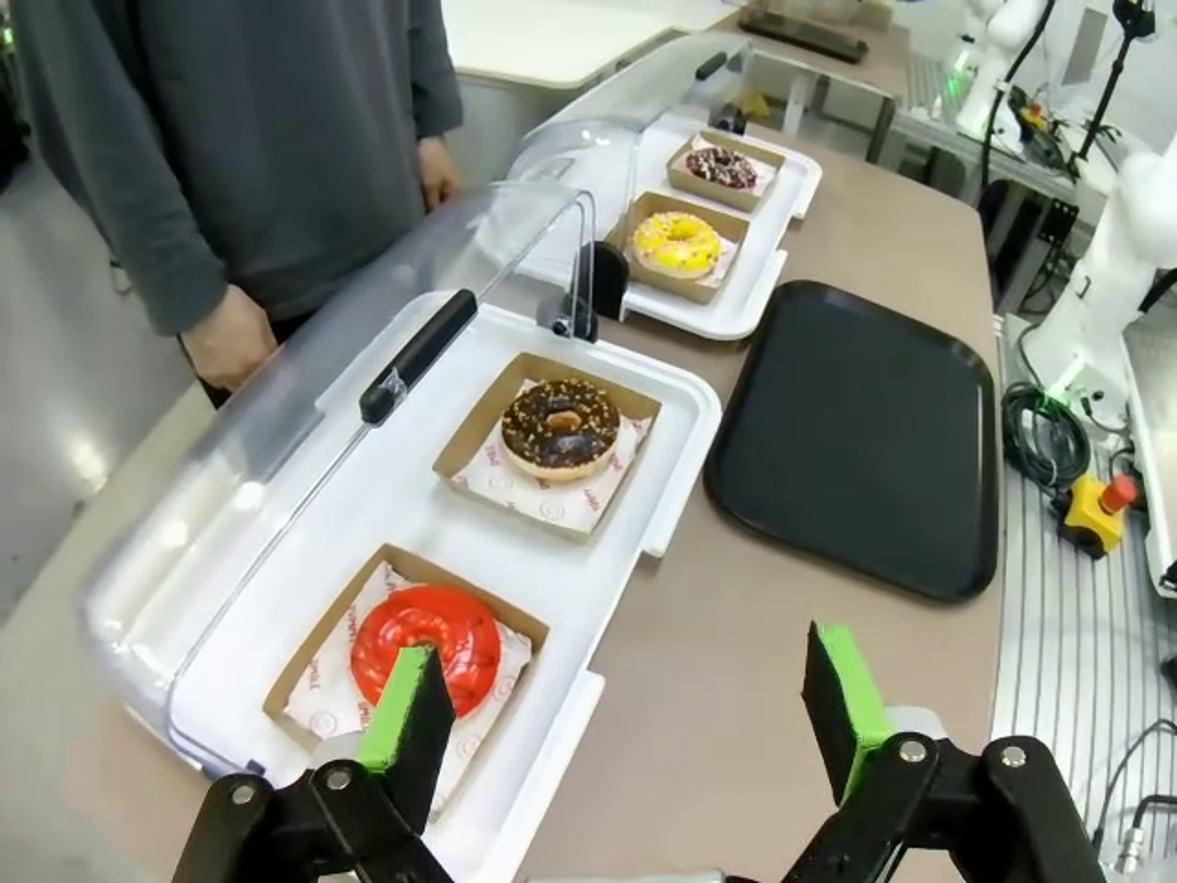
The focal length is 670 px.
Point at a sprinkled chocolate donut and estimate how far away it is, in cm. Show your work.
Location: (561, 427)
Edges: (502, 430), (618, 430)
Span in pixels = 618 − 502 = 116 px
Physical span ≈ 9.0 cm
Depth = focal length × physical span ÷ span in pixels = 670 × 9.0 ÷ 116 = 52.0 cm
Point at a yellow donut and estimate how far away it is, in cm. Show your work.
Location: (675, 243)
Edges: (636, 234), (718, 254)
Span in pixels = √((718 − 636)² + (254 − 234)²) = 84 px
Physical span ≈ 9.1 cm
Depth = focal length × physical span ÷ span in pixels = 670 × 9.1 ÷ 84 = 72.6 cm
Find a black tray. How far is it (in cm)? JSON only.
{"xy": [856, 449], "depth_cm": 56.5}
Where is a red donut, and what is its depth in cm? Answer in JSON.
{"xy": [438, 617], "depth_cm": 40.4}
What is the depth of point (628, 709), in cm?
41.4
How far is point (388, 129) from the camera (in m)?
0.60
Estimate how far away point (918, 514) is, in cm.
52.6
